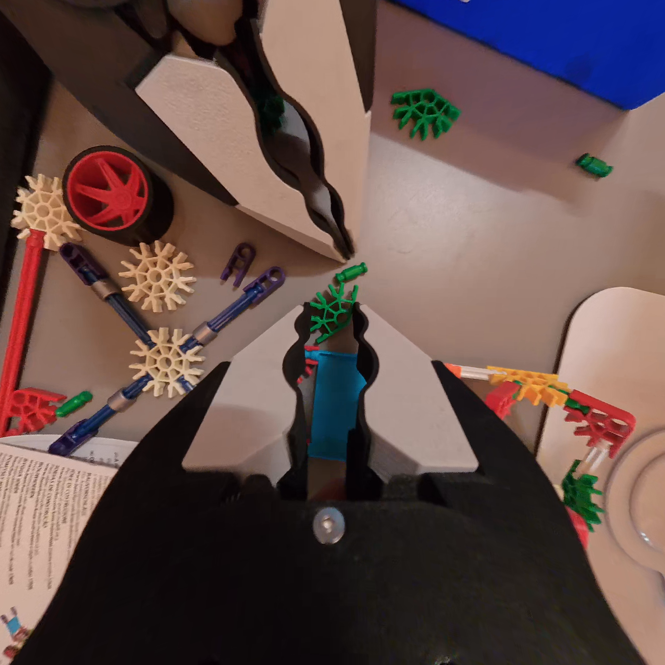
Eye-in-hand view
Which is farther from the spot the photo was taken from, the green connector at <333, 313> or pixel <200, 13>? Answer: green connector at <333, 313>
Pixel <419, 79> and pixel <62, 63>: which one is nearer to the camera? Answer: pixel <62, 63>
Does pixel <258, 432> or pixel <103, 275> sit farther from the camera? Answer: pixel <103, 275>
